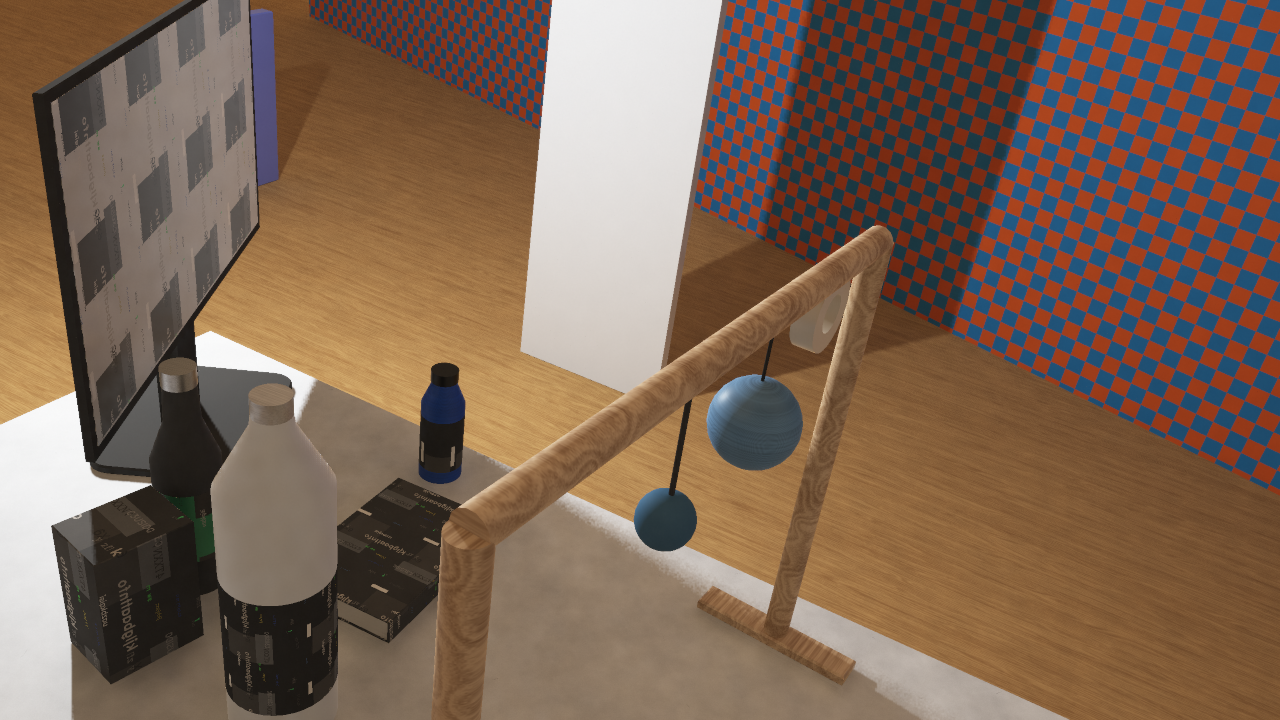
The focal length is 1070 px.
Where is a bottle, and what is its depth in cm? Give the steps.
Position in the image: (277, 567)
Edges: (215, 552), (336, 551)
Size in pixels = sqrt((336 - 215)**2 + (552 - 551)**2) = 121 px
True size ~ 8.5 cm
Depth = focal length * true size / size in pixels = 1070 * 8.5 / 121 = 75.2 cm
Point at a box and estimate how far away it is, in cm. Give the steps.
Position in the image: (129, 581)
Edges: (117, 498), (146, 665)
Size in pixels = sqrt((146 - 117)**2 + (665 - 498)**2) = 169 px
True size ~ 14.6 cm
Depth = focal length * true size / size in pixels = 1070 * 14.6 / 169 = 92.4 cm
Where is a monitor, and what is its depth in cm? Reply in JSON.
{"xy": [151, 218], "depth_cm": 101.2}
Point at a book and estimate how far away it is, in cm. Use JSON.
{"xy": [390, 558], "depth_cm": 104.0}
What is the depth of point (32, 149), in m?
3.65
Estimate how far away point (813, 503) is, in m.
0.95
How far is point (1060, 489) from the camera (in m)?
2.66
